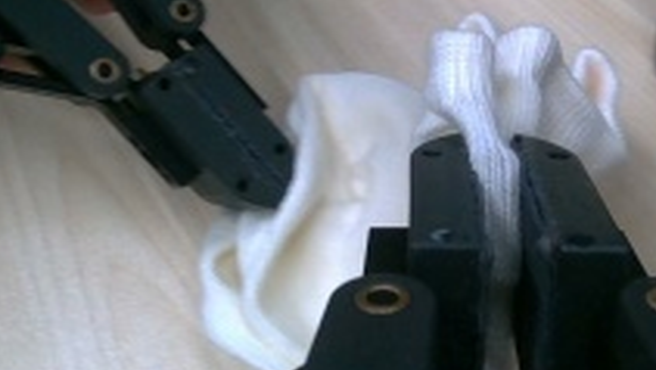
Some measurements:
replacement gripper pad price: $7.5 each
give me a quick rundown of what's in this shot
Two black robot grippers are handling a white, partly ribbed piece of fabric on a light wood-grain surface.
Where along the depth axis is the spot at (346, 147), counting from the camera? [cm] Just the number.
15.9
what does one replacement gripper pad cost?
One replacement gripper pad costs $7.5.
I'm trying to tell which is farther from the camera, the surface at (169, 225) or the surface at (523, 160).
surface at (169, 225)
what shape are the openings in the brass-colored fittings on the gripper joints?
round
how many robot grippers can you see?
two
